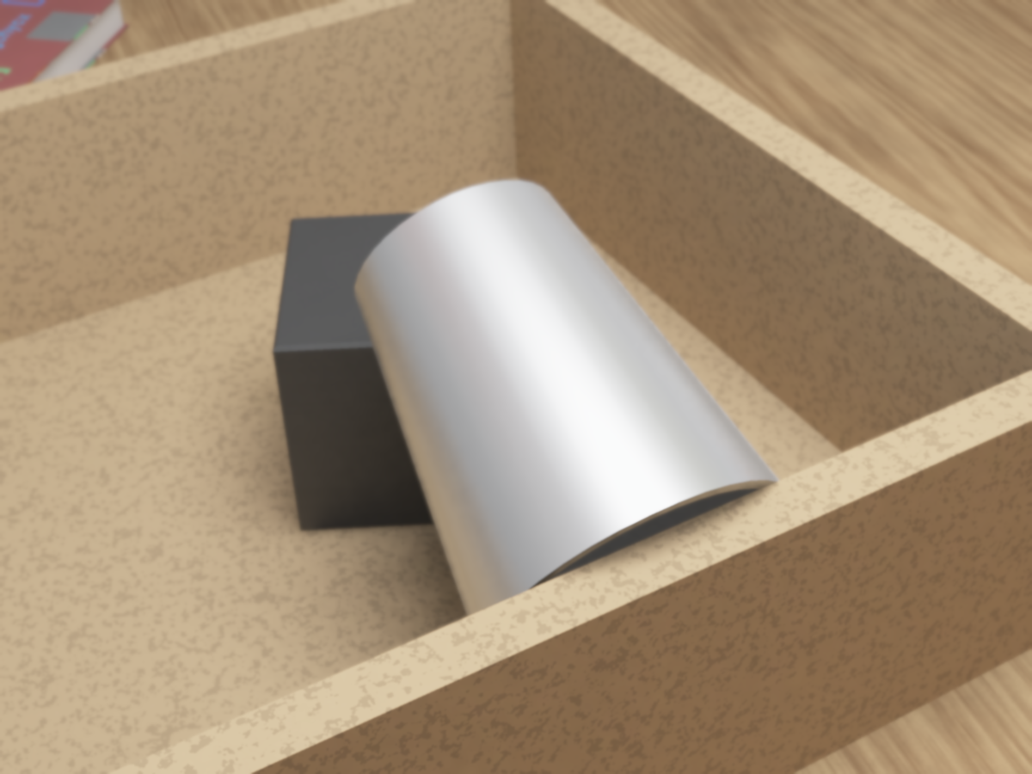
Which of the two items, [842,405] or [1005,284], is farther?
[842,405]

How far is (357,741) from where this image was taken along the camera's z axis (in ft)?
0.881

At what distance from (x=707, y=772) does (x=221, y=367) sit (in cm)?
20.3

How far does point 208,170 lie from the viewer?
486 millimetres

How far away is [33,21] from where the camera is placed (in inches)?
24.79

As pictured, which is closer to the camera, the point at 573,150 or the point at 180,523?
the point at 180,523

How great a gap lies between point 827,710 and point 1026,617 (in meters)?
0.057

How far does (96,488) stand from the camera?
427mm

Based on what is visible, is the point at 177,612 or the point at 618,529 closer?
the point at 618,529

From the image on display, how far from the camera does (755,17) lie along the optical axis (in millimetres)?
647

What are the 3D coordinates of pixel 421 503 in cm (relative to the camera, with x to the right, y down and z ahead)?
(-2.4, 2.9, 40.5)

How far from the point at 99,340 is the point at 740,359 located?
18.9 centimetres

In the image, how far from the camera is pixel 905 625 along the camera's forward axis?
1.115 feet

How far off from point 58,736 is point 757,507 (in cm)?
16.7

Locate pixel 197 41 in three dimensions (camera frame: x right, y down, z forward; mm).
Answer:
(-93, -101, 474)

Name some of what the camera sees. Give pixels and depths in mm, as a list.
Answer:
- cup [537, 394]: 305 mm

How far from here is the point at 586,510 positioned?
0.958 feet

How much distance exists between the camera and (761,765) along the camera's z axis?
1.115 feet
